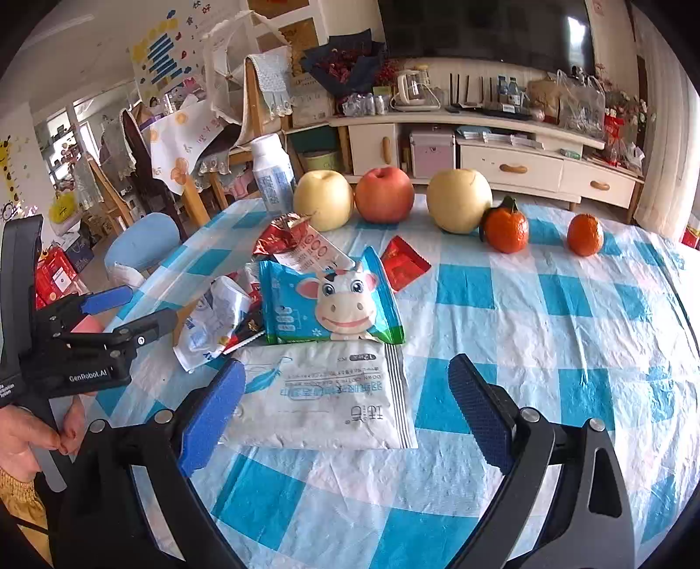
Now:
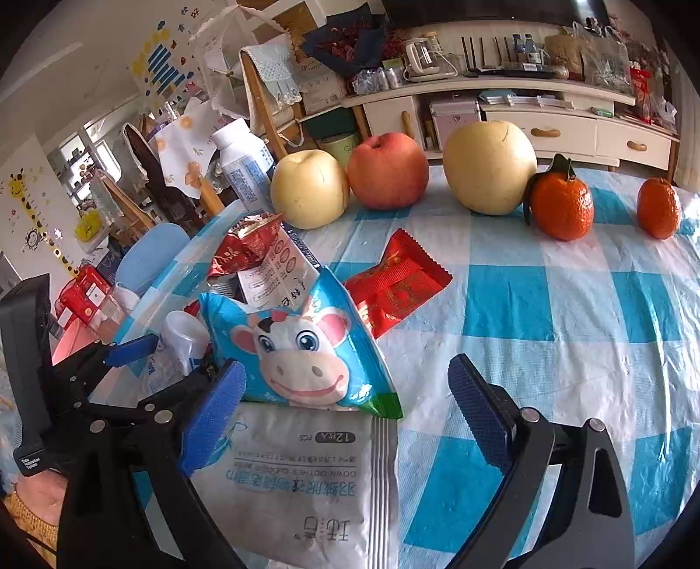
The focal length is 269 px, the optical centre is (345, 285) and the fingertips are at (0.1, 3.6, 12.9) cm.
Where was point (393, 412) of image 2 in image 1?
[399, 339]
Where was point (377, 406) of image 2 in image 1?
[389, 335]
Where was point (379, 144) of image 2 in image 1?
[382, 174]
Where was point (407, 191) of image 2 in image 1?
[398, 211]
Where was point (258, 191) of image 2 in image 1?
[281, 196]
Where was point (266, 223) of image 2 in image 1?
[304, 220]
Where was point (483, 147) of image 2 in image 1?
[455, 188]
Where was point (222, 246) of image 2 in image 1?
[265, 233]
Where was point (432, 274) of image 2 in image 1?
[418, 264]
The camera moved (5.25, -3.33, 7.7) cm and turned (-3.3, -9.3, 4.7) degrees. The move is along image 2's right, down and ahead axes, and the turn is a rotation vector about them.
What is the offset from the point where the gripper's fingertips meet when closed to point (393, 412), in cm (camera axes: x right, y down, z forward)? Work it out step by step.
Same point in image 1: (399, 339)
Lens distortion: too large to triangulate
Estimated depth ≈ 11.2 cm
Right of the camera ≈ 2.2 cm
Down from the camera ≈ 5.8 cm
From the fingertips = (right, down, depth) − fingertips = (2.2, 5.8, 11.2) − (0.1, 3.6, 12.9) = (2.1, 2.2, -1.7) cm
Between the fingers? maybe
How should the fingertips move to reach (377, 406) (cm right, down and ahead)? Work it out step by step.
Same point in image 1: (389, 335)
Lens distortion: too large to triangulate
Estimated depth ≈ 11.3 cm
Right of the camera ≈ 1.4 cm
Down from the camera ≈ 5.5 cm
From the fingertips = (right, down, depth) − fingertips = (1.4, 5.5, 11.3) − (0.1, 3.6, 12.9) = (1.3, 1.9, -1.6) cm
Between the fingers? maybe
